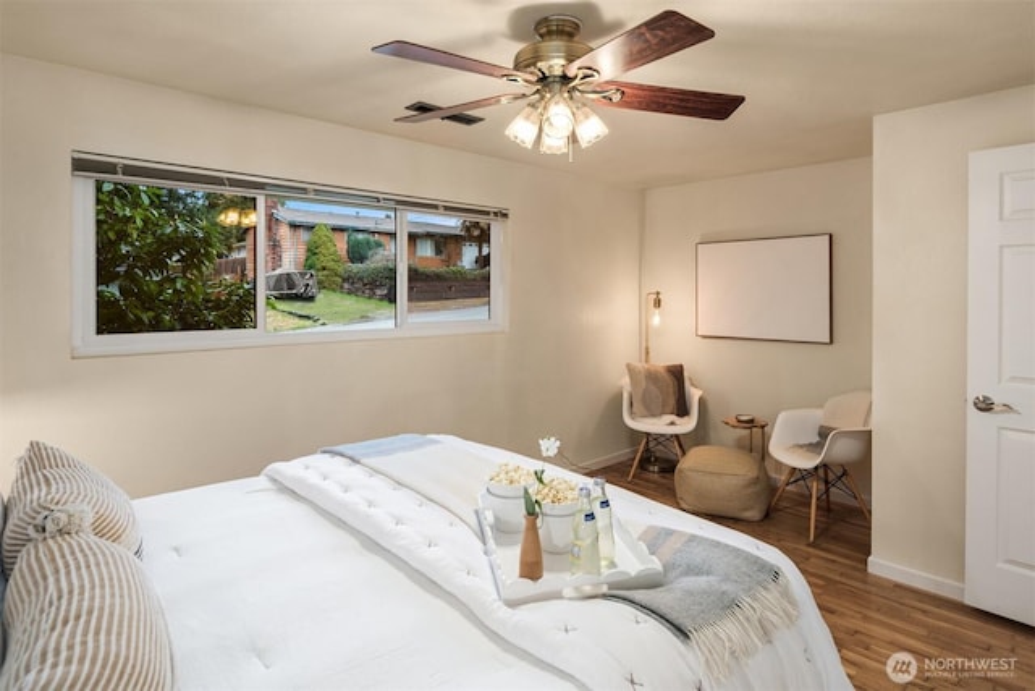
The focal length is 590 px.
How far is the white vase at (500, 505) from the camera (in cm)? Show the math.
Opposite edges: (502, 484), (502, 532)
Real size ≈ 14.2 cm
Apparent size = 532 - 484 = 48 px
Depth = focal length * real size / apparent size = 590 * 14.2 / 48 = 174.5 cm
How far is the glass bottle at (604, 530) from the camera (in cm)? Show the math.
Opposite edges: (598, 478), (610, 569)
Real size ≈ 24.4 cm
Apparent size = sqrt((610 - 598)^2 + (569 - 478)^2) = 92 px
Depth = focal length * real size / apparent size = 590 * 24.4 / 92 = 156.5 cm
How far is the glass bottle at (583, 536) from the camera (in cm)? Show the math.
Opposite edges: (581, 486), (587, 575)
Real size ≈ 22.4 cm
Apparent size = sqrt((587 - 581)^2 + (575 - 486)^2) = 89 px
Depth = focal length * real size / apparent size = 590 * 22.4 / 89 = 148.5 cm
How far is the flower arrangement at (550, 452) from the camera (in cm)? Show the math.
Opposite edges: (548, 435), (549, 501)
Real size ≈ 18.1 cm
Apparent size = sqrt((549 - 548)^2 + (501 - 435)^2) = 66 px
Depth = focal length * real size / apparent size = 590 * 18.1 / 66 = 161.8 cm
